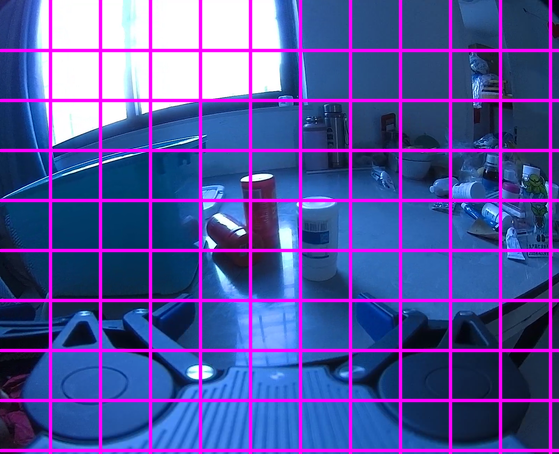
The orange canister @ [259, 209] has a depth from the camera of 36.6 cm.
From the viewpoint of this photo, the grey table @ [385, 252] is 35.2 cm away.
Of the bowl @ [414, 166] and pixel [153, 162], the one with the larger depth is the bowl @ [414, 166].
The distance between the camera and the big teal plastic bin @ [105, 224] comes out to 24.1 cm.
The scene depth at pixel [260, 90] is 104.3 cm.
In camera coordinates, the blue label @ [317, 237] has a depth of 28.4 cm.
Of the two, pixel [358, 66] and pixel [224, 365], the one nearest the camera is pixel [224, 365].
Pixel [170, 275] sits 28.7 cm from the camera.
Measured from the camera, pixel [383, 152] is 89.6 cm away.
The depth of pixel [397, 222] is 43.9 cm.
